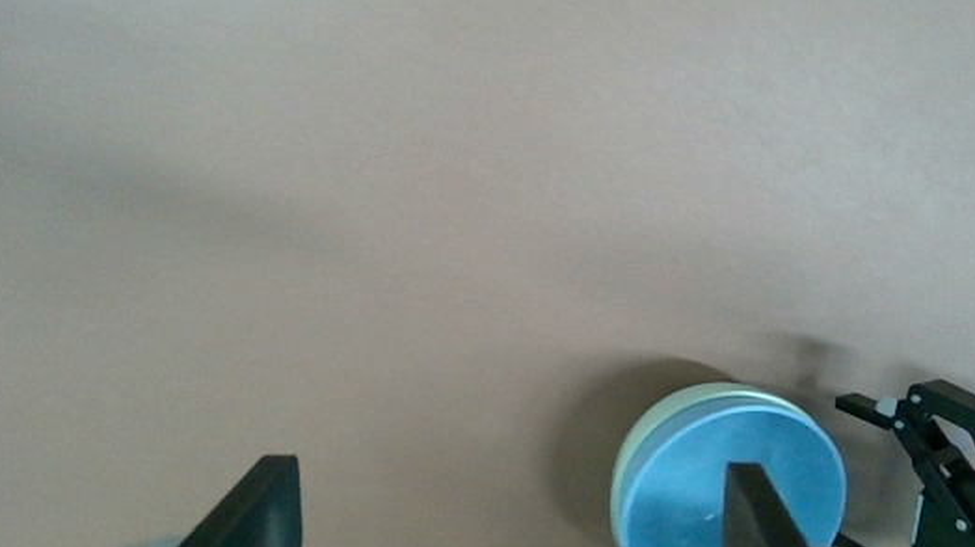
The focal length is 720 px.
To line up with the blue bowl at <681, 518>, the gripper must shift right.
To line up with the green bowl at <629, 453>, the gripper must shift right.
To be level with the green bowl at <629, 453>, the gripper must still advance 9 inches.
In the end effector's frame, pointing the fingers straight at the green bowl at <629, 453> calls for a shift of 2 inches right and 3 inches down.
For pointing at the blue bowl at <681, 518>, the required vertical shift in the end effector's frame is down.
